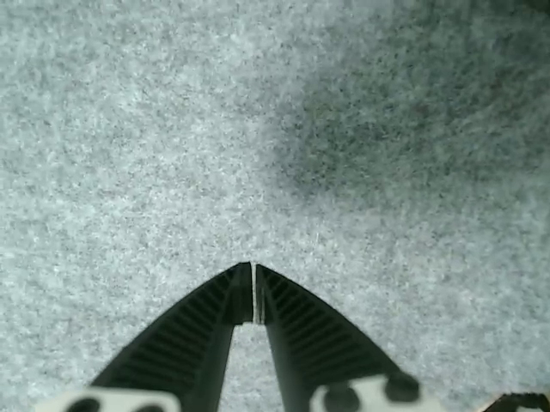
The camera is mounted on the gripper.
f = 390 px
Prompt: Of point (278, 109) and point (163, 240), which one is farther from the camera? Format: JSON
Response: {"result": "point (163, 240)"}

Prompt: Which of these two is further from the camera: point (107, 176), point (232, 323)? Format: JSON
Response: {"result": "point (107, 176)"}

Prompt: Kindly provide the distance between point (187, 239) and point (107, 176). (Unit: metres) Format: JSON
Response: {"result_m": 0.036}

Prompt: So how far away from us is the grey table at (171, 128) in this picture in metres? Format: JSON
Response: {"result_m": 0.131}

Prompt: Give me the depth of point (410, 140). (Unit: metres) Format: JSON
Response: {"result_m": 0.134}

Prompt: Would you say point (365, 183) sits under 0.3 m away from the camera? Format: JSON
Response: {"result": true}

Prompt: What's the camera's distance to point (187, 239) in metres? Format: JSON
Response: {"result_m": 0.149}

